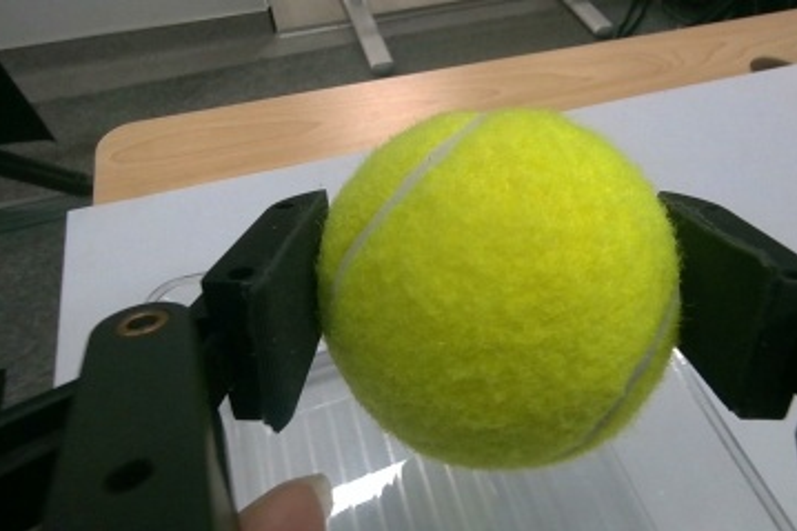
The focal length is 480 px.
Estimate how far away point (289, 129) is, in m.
0.341
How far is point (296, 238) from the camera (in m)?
0.090
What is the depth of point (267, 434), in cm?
19.6
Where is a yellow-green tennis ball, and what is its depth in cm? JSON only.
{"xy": [500, 261], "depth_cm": 7.6}
